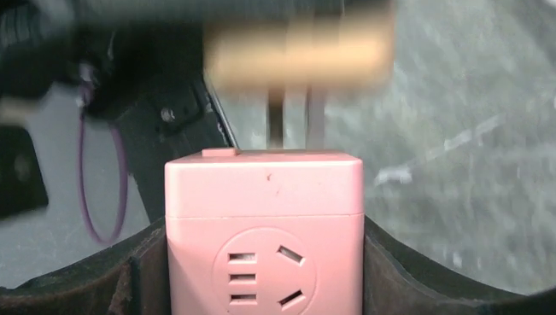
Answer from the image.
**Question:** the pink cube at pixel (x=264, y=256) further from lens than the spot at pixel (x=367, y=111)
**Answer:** no

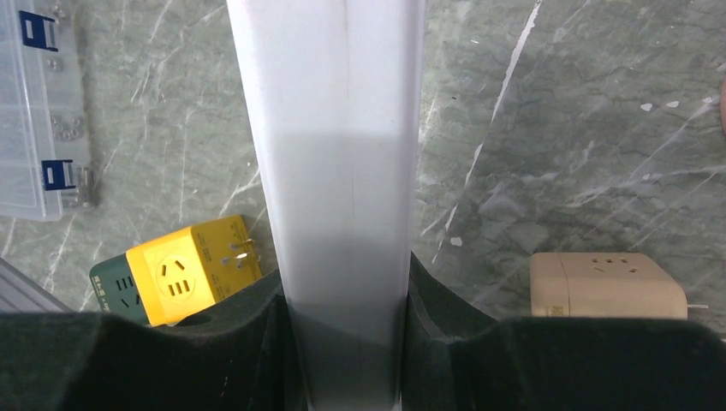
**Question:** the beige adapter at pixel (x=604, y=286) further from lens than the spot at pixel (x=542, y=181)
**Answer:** no

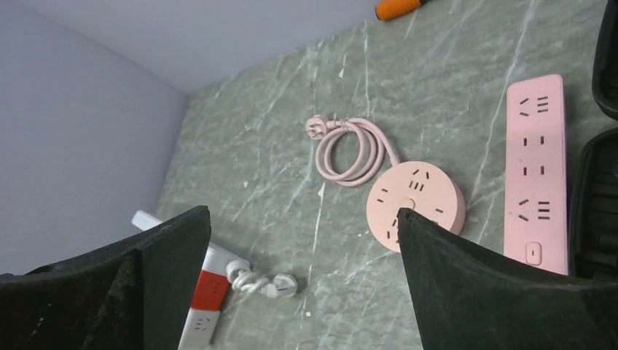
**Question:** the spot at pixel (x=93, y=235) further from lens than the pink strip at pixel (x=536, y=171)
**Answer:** yes

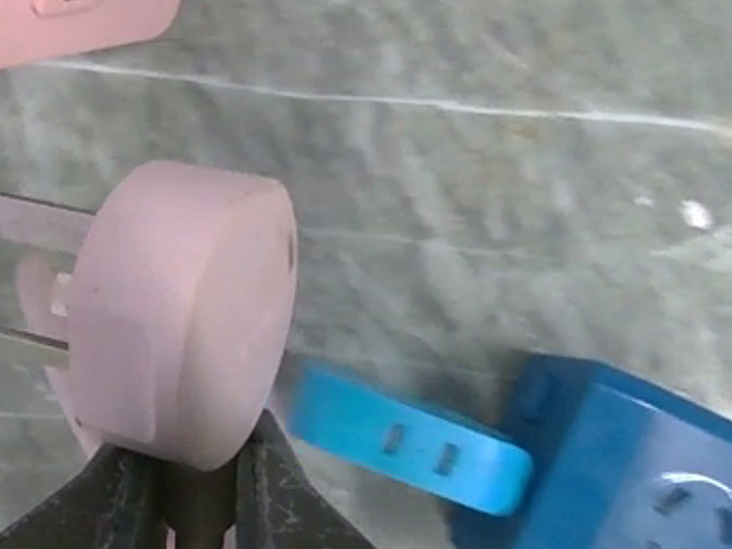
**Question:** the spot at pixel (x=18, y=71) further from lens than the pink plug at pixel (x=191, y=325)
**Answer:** yes

